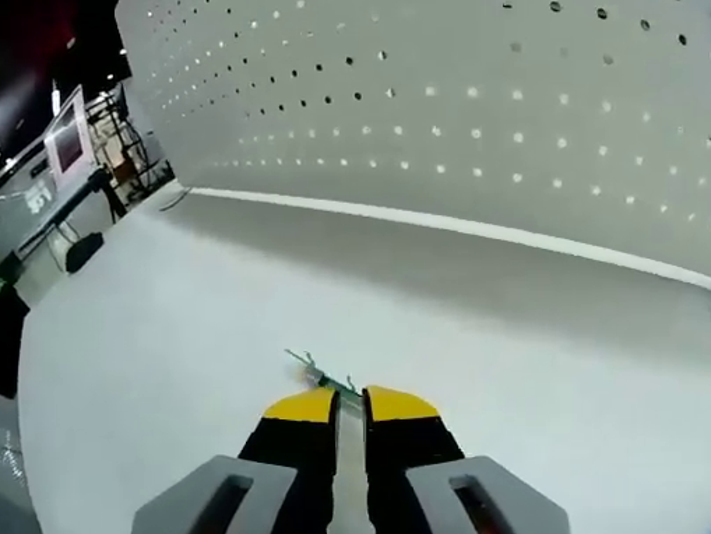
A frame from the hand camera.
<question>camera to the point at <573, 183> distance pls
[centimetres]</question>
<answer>The point at <573, 183> sits about 13.4 centimetres away.</answer>
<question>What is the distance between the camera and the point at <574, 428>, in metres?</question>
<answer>Close to 0.089 metres.</answer>
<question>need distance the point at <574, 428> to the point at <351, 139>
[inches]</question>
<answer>Estimated: 8.8 inches.</answer>
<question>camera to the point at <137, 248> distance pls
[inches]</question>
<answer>About 12.8 inches.</answer>
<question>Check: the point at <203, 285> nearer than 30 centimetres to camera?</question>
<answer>Yes.</answer>
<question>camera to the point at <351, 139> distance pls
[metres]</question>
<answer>It's roughly 0.202 metres from the lens.</answer>
